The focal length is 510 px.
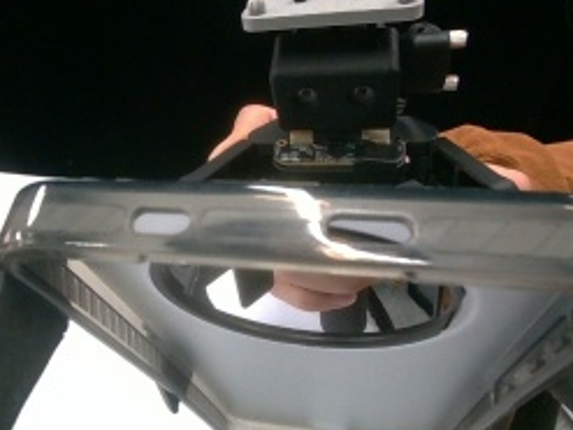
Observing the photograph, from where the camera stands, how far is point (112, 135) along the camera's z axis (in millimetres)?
1131

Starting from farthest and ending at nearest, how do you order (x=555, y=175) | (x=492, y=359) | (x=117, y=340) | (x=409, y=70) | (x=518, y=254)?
(x=555, y=175), (x=409, y=70), (x=117, y=340), (x=492, y=359), (x=518, y=254)

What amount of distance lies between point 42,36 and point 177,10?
30.1 cm

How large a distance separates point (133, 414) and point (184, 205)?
216 mm

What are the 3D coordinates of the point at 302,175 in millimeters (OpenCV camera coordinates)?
(5, -15, 187)

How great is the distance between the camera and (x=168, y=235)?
6.4 centimetres

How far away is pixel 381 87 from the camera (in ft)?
0.542

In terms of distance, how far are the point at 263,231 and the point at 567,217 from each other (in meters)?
0.032

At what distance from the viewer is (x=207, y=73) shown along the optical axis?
1.086 m

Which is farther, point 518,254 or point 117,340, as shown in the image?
point 117,340

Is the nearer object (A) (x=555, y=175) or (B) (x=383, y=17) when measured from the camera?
(B) (x=383, y=17)

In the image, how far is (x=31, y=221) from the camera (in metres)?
0.066

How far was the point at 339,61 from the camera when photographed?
0.162m

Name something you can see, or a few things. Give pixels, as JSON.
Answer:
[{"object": "case", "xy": [346, 396]}]

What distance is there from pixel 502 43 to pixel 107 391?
40.12 inches

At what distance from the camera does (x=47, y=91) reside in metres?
1.081

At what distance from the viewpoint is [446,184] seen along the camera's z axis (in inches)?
7.18

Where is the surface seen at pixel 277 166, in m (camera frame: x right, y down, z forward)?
(-0.004, -0.018, 0.189)
